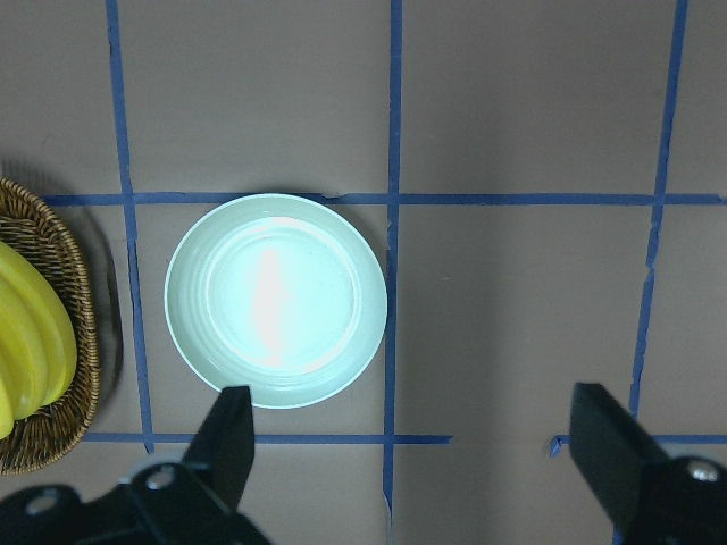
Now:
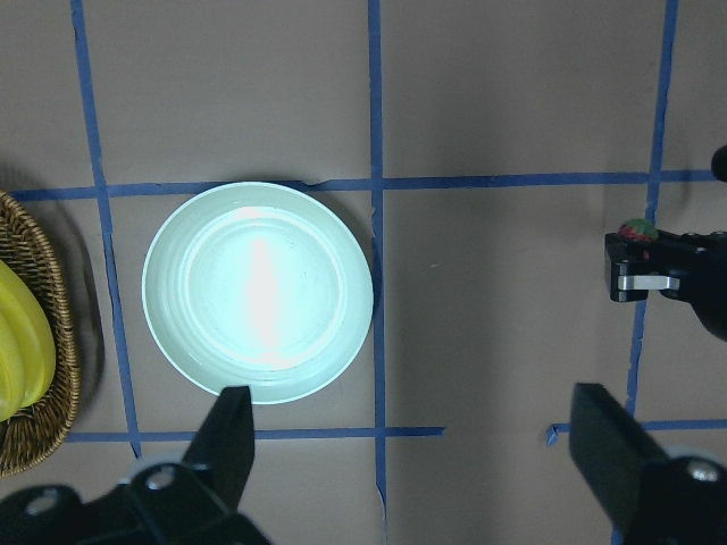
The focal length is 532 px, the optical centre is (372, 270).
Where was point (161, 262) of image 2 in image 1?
[184, 268]
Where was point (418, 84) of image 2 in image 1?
[436, 105]
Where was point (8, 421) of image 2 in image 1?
[26, 420]
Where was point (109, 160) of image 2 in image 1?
[137, 169]
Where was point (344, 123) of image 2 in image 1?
[364, 139]
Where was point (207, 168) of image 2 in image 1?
[231, 179]
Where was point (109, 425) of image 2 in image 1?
[124, 425]
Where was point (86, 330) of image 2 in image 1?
[107, 333]
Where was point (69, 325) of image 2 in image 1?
[93, 326]
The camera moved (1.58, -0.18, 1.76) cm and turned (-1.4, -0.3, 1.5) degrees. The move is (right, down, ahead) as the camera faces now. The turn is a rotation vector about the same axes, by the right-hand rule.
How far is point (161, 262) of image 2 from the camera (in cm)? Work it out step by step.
Match in image 1: (184, 268)
Lens distortion: small
Corrected for the turn = (184, 268) rotated by (1.4, 0.3, -1.5) degrees = (187, 260)
Disparity in x = 187 - 161 = 26 px
Pixels from centre = 187 - 372 = -185 px
Depth = (focal length * move right - pixels from centre * move ahead) / disparity = (532 * 1.58 - (-185) * 1.76) / 26 = (840.56 - (-325.6)) / 26 = 1166.16 / 26 = 44.9 cm
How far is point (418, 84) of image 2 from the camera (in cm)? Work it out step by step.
Match in image 1: (436, 105)
Lens distortion: small
Corrected for the turn = (436, 105) rotated by (1.4, 0.3, -1.5) degrees = (435, 89)
Disparity in x = 435 - 418 = 17 px
Pixels from centre = 435 - 372 = 63 px
Depth = (focal length * move right - pixels from centre * move ahead) / disparity = (532 * 1.58 - 63 * 1.76) / 17 = (840.56 - 110.88) / 17 = 729.68 / 17 = 42.9 cm
